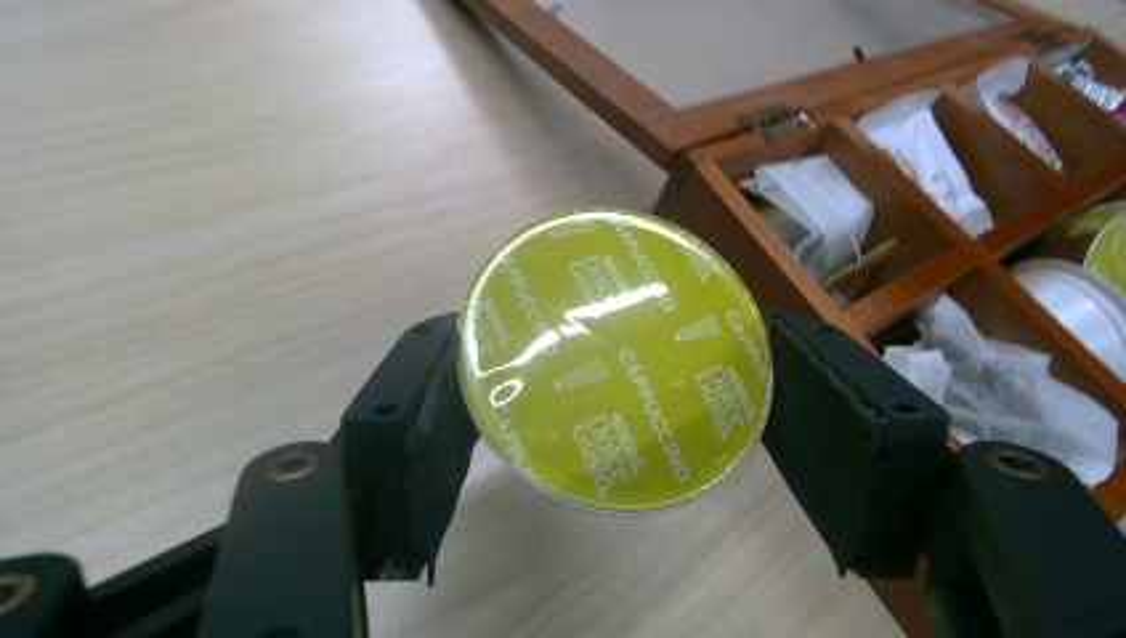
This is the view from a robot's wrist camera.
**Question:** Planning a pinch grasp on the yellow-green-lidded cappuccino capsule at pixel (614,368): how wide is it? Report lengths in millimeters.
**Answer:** 49

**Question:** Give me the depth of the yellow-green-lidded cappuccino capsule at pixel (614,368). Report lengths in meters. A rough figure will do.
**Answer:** 0.09

